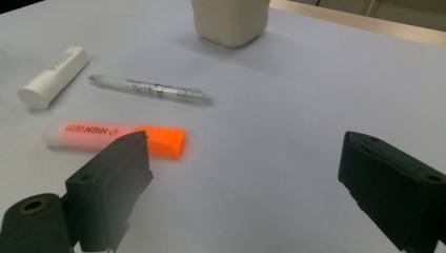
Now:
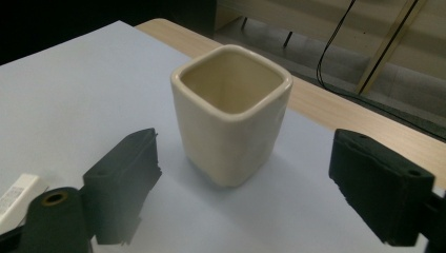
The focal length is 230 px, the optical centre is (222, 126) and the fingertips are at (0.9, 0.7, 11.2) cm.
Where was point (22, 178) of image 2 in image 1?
[71, 49]
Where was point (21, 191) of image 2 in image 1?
[72, 54]
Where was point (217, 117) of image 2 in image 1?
out of view
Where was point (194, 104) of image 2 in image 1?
out of view
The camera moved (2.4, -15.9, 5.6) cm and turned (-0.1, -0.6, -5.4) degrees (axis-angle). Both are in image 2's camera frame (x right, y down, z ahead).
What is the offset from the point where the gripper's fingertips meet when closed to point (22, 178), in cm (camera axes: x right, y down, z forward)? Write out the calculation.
In image 1: (71, 49)
Lens distortion: small
Without the rotation = (71, 49) rotated by (0.1, 0.6, 5.4) degrees = (82, 35)
Shift in y = 35 − 178 = -143 px
Pixels from centre = 35 − 126 = -91 px
Depth = (focal length × move down − pixels from centre × move ahead) ÷ shift = (230 × (-15.9) − (-91) × 5.6) ÷ (-143) = (-3657 − (-509.6)) ÷ (-143) = -3147.4 ÷ (-143) = 22.0 cm
Right of the camera ≈ -19.4 cm
Down from the camera ≈ 5.1 cm
From the fingertips = (right, down, depth) − fingertips = (-19.4, 5.1, 22.0) − (0.9, 0.7, 11.2) = (-20.3, 4.4, 10.8) cm
Between the fingers? no
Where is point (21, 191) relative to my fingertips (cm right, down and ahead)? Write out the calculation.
In image 1: (72, 54)
Lens distortion: small
Without the rotation = (72, 54) rotated by (0.1, 0.6, 5.4) degrees = (83, 40)
Shift in y = 40 − 191 = -151 px
Pixels from centre = 40 − 126 = -86 px
Depth = (focal length × move down − pixels from centre × move ahead) ÷ shift = (230 × (-15.9) − (-86) × 5.6) ÷ (-151) = (-3657 − (-481.6)) ÷ (-151) = -3175.4 ÷ (-151) = 21.0 cm
Right of the camera ≈ -18.6 cm
Down from the camera ≈ 6.1 cm
From the fingertips = (right, down, depth) − fingertips = (-18.6, 6.1, 21.0) − (0.9, 0.7, 11.2) = (-19.5, 5.4, 9.8) cm
Between the fingers? no
